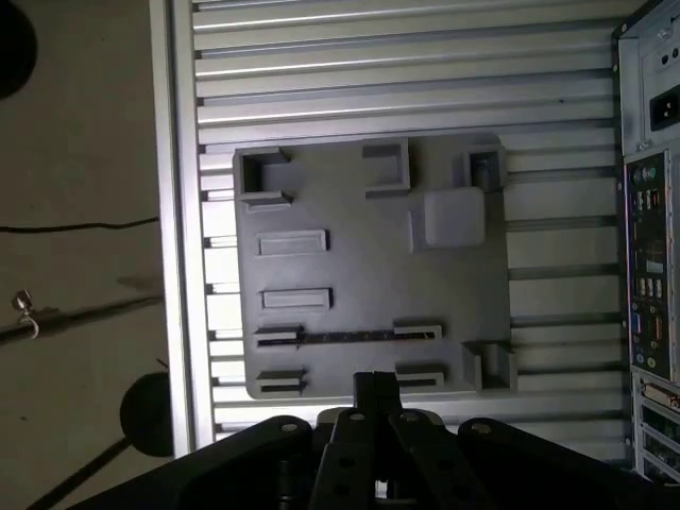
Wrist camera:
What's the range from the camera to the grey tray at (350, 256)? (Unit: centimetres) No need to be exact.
It's about 34 cm away.
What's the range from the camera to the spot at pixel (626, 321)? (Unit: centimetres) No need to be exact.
It's about 33 cm away.
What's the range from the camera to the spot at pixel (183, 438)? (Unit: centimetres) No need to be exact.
It's about 36 cm away.
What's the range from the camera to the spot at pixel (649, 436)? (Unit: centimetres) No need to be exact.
It's about 31 cm away.
